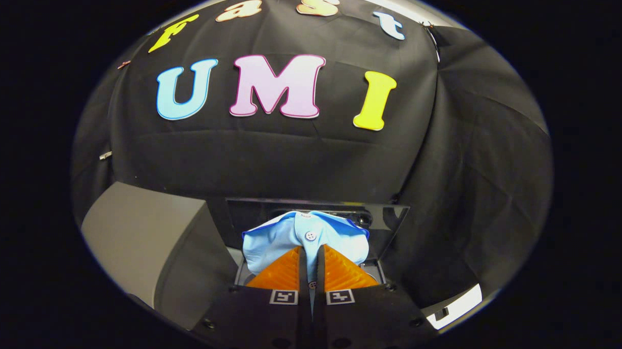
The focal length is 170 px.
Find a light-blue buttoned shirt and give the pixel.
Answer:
[290, 238]

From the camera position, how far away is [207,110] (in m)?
0.609

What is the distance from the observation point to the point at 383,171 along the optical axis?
874mm

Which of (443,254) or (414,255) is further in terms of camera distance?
(414,255)

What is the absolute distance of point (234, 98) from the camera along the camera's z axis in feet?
1.981

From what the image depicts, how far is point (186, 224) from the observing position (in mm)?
245

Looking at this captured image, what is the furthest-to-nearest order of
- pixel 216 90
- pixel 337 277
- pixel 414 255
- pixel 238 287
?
pixel 414 255 → pixel 216 90 → pixel 337 277 → pixel 238 287

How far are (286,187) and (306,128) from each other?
362 mm

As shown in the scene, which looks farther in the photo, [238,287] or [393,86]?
[393,86]

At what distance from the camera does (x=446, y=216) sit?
0.637 metres

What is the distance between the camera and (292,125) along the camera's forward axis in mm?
703

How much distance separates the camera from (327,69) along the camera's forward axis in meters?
0.583

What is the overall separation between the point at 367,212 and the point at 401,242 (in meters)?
0.830

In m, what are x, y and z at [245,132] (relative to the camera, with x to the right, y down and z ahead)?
(-0.295, -0.217, 0.693)

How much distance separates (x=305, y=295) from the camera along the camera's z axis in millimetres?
64

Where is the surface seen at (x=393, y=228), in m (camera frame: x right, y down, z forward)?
(0.222, 0.167, 0.388)

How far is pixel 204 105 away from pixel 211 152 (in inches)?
10.61

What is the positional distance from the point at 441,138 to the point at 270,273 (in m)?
0.994
